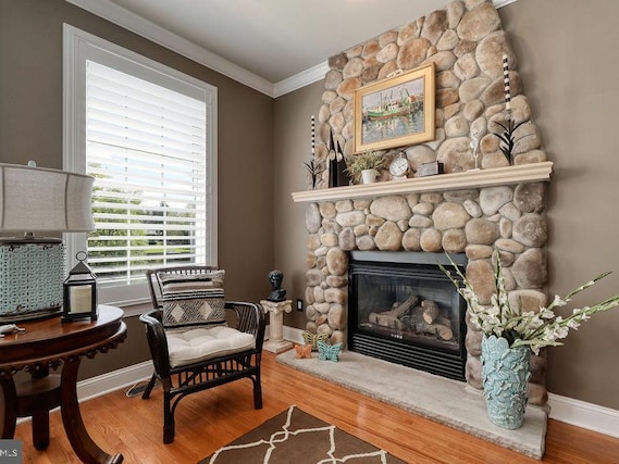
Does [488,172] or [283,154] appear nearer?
[488,172]

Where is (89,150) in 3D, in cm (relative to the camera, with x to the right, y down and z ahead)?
(-164, -61, 236)

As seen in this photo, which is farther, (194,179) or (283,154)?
(283,154)

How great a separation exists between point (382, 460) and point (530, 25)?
117 inches

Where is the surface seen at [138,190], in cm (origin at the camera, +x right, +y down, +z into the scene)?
(-142, -34, 263)

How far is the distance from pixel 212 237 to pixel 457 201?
2.22 metres

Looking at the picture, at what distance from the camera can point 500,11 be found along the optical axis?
97.3 inches

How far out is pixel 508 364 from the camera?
1.96m

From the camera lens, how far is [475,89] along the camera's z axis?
2.48m

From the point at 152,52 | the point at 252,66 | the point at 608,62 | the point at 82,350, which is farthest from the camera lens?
the point at 252,66

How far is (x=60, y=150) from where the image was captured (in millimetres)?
2211

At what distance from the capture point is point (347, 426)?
6.84 ft

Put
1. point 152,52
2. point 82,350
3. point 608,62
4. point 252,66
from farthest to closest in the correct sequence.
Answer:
point 252,66
point 152,52
point 608,62
point 82,350

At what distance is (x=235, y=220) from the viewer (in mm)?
3486

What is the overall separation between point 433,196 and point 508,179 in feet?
1.92

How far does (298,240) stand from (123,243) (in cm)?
179

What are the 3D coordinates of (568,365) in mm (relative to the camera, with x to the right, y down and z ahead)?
(1690, 877, 2221)

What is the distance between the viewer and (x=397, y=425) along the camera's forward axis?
2101mm

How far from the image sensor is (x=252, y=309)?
243 cm

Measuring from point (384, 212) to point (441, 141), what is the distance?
72 centimetres

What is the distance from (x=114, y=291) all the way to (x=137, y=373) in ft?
2.37

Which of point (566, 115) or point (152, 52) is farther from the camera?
point (152, 52)

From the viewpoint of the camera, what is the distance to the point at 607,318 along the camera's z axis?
82.9 inches
